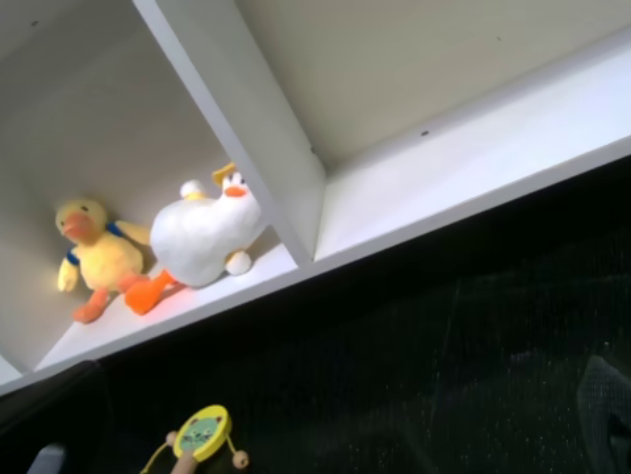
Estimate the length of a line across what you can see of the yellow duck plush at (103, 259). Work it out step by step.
True span ≈ 11.3 cm
Endpoints: (101, 206), (105, 306)
Span in pixels = √((105 - 101)² + (306 - 206)²) = 100 px
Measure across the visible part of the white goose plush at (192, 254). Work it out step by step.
True span ≈ 7.5 cm
Endpoints: (171, 204), (205, 284)
Span in pixels = √((205 - 171)² + (284 - 204)²) = 87 px
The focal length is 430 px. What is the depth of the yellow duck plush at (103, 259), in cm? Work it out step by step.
Distance = focal length · true span / span in pixels = 430 · 11.3 / 100 = 48.6 cm
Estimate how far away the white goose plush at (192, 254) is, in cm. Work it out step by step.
Distance = focal length · true span / span in pixels = 430 · 7.5 / 87 = 37.1 cm
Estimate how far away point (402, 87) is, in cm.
44.9
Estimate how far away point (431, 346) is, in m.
0.321
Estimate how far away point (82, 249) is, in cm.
47.4
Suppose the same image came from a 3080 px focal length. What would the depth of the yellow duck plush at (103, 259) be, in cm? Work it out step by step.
Distance = focal length · true span / span in pixels = 3080 · 11.3 / 100 = 348.0 cm
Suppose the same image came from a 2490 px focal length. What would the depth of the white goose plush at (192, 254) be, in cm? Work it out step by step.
Distance = focal length · true span / span in pixels = 2490 · 7.5 / 87 = 214.7 cm
